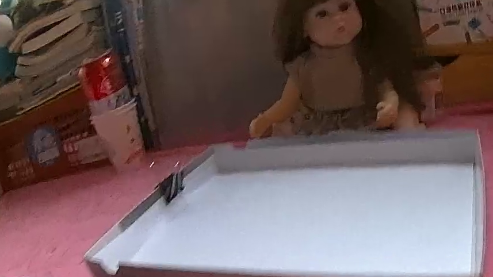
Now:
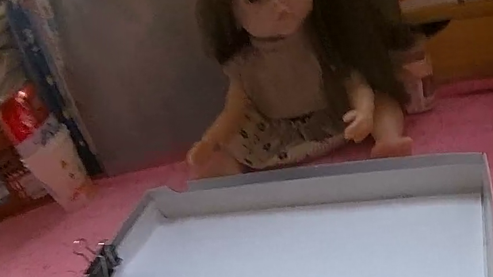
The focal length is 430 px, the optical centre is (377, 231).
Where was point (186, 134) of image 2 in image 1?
[239, 122]
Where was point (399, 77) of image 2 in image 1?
[419, 88]
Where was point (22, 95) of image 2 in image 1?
[107, 61]
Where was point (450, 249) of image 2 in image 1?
[449, 188]
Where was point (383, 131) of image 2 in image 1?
[404, 123]
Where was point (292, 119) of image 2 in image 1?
[333, 112]
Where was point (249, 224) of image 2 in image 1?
[295, 174]
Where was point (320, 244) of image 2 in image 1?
[352, 184]
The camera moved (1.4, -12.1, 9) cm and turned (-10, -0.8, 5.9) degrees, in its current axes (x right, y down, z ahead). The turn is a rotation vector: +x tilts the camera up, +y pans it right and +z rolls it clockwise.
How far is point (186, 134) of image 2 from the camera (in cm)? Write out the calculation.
Match in image 1: (239, 122)
Lens distortion: too large to triangulate
Estimated depth ≈ 47.0 cm
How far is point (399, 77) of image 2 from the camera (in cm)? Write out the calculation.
Match in image 1: (419, 88)
Lens distortion: too large to triangulate
Estimated depth ≈ 37.1 cm
